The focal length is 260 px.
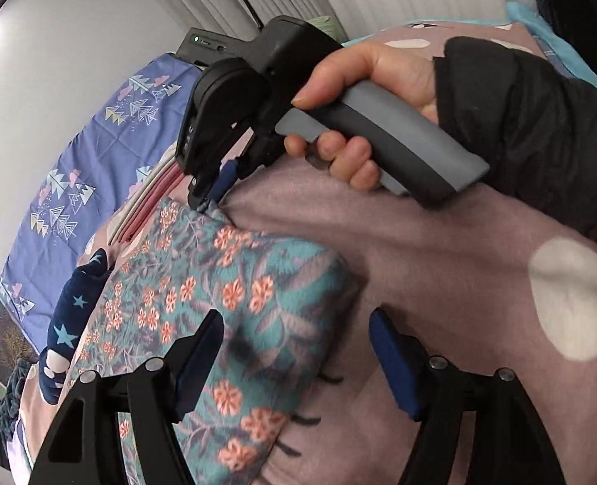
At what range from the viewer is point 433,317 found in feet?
0.331

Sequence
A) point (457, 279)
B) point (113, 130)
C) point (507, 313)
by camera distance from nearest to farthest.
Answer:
point (507, 313)
point (457, 279)
point (113, 130)

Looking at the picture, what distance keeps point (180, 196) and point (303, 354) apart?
28.0 cm

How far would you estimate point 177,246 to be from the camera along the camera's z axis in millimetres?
215

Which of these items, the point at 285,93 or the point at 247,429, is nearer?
the point at 247,429

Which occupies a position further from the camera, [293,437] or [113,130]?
[113,130]

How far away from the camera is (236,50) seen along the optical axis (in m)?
0.112

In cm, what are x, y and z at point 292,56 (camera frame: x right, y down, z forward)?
(-0.3, -9.6, 10.6)

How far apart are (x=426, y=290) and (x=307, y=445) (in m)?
0.094

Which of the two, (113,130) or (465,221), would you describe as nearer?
(465,221)

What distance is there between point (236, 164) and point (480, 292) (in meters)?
0.201

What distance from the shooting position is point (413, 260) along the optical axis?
12.0 cm

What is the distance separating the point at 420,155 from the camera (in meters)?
0.109

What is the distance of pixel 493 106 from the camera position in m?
0.076

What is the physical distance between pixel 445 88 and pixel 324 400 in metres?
0.161

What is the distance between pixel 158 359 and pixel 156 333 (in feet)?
0.400

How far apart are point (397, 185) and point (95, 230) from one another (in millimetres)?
1088

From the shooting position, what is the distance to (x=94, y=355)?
0.737 ft

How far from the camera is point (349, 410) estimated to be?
9.6 centimetres

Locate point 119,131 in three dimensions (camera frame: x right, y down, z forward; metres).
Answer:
(-0.782, -0.488, 0.835)

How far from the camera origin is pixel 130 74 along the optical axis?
2.966 feet

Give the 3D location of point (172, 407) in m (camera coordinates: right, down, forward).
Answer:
(-0.038, 0.050, 0.059)

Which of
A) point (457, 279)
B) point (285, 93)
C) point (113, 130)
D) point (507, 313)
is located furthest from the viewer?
point (113, 130)
